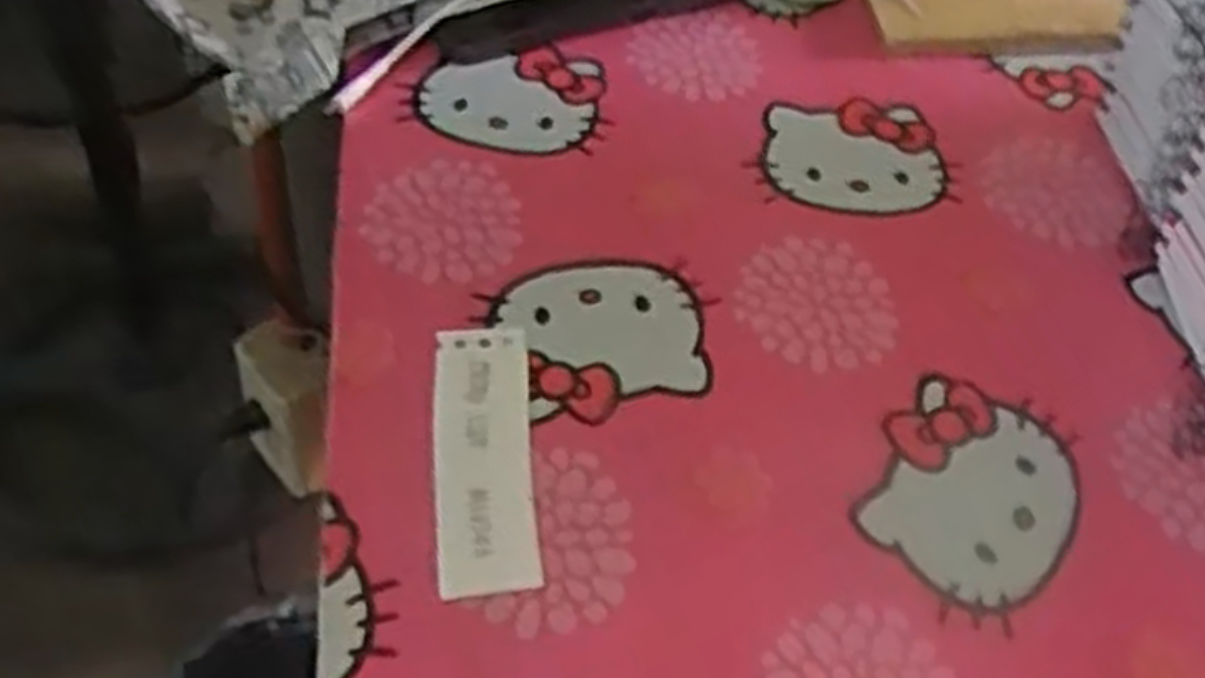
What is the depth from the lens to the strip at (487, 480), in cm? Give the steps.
Edge pixels: (473, 328), (493, 597)
True size parallel to the image plane ≈ 9.1 cm
Size in the image = √((493 − 473)² + (597 − 328)²) = 270 px
Focal length ≈ 1320 px
Distance = focal length × true size ÷ size in the image = 1320 × 9.1 ÷ 270 = 44.5 cm
